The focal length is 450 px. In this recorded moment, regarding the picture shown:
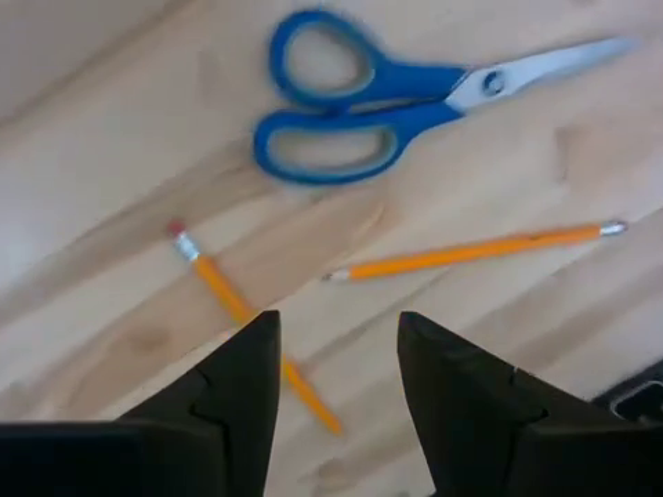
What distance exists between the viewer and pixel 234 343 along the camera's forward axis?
0.083 metres

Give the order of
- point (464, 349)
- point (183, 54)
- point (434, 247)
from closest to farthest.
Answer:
point (464, 349)
point (183, 54)
point (434, 247)

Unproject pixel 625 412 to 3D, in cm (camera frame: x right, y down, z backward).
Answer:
(19.1, 10.7, -30.0)

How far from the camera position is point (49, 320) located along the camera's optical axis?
18.5 cm

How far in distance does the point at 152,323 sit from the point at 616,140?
225mm

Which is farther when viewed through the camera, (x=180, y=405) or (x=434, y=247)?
(x=434, y=247)

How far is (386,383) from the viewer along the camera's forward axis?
248 mm

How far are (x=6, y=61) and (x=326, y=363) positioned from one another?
185mm

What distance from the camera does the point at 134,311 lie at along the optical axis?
19.3cm

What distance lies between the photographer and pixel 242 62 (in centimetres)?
15.7

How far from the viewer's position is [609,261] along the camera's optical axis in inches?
9.52

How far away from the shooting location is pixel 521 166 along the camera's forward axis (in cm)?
20.3

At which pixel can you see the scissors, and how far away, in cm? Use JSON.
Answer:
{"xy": [409, 102], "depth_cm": 17.3}

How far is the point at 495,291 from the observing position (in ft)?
0.767

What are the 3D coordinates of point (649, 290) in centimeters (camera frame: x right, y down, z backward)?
(17.7, 2.4, -25.9)

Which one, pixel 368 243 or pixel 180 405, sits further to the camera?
pixel 368 243

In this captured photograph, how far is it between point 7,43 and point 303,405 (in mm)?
205

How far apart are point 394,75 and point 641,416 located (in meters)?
0.284
